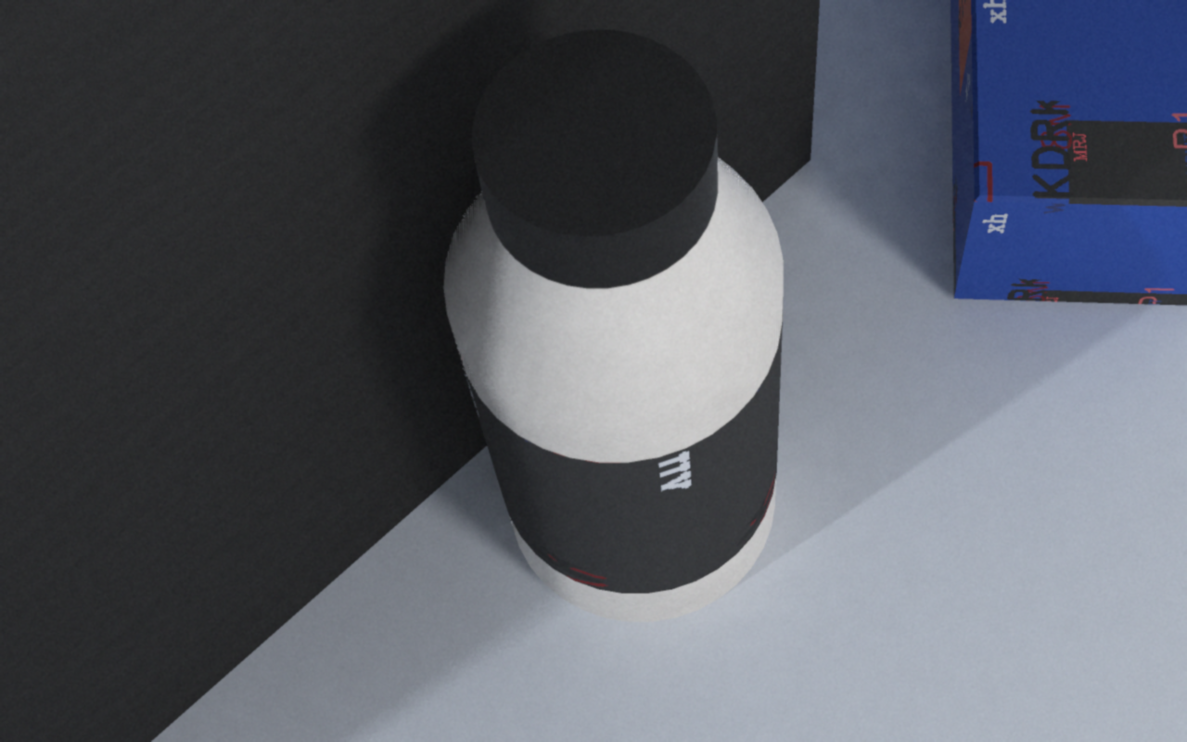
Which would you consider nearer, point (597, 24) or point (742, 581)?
point (597, 24)

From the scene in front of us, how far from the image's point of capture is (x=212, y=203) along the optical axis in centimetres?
22.9

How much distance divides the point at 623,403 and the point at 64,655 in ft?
0.315

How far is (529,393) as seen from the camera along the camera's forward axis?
25.0 centimetres

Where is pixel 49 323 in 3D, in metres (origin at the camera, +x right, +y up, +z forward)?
(-0.064, 0.006, 0.222)

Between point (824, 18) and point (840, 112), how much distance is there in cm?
2.3

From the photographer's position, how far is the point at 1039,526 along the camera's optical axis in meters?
0.325

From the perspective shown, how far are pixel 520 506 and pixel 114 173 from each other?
0.104 meters

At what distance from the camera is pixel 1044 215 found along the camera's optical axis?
316 mm

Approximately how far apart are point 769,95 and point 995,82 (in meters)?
0.039

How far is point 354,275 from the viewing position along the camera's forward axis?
266 millimetres

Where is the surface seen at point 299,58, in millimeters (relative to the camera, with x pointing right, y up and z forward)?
(-35, 37, 223)

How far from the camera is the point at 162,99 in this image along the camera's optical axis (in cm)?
20.9

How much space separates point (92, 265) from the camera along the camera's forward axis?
220mm

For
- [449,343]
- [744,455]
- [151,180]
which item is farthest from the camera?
[449,343]

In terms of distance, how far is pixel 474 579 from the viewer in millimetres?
329

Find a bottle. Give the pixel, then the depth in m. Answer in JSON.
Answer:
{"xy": [619, 326], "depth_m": 0.239}

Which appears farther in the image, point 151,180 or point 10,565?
point 10,565
